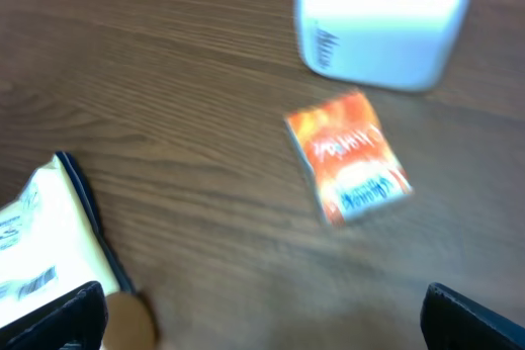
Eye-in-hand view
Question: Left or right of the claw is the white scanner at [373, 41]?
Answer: That's right.

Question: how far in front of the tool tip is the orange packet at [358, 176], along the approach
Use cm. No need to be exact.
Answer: 10cm forward.

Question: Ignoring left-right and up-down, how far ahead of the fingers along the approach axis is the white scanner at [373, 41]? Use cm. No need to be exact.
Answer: Still 14cm.

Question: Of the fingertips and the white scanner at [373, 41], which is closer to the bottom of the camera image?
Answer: The fingertips are closer to the bottom edge than the white scanner at [373, 41].

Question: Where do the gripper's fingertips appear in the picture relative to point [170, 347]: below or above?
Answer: In the picture, the gripper's fingertips are above point [170, 347].

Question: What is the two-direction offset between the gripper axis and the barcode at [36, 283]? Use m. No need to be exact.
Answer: It's 0.15m to the left and 0.08m down.

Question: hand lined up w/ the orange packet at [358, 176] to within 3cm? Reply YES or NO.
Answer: NO

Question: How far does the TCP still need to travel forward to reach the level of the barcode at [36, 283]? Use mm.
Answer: Roughly 92mm.

